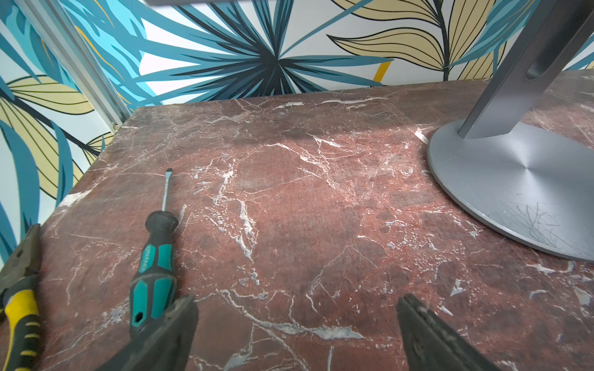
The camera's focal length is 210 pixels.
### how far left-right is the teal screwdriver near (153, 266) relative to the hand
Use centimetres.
11.1 centimetres to the left

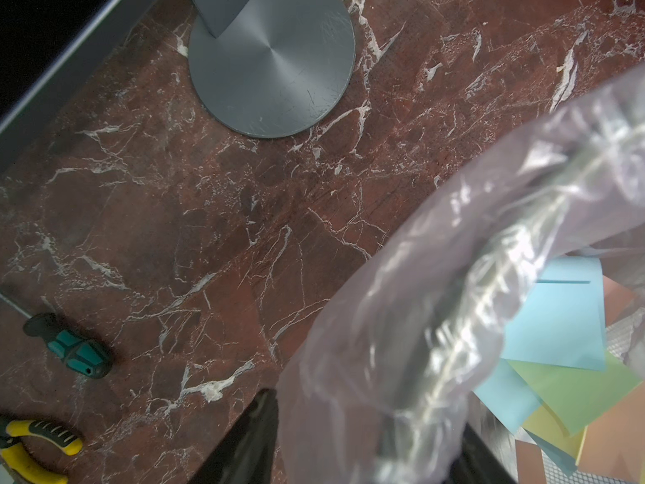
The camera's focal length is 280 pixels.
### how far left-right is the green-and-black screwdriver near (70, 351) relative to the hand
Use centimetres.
29.6 centimetres to the left

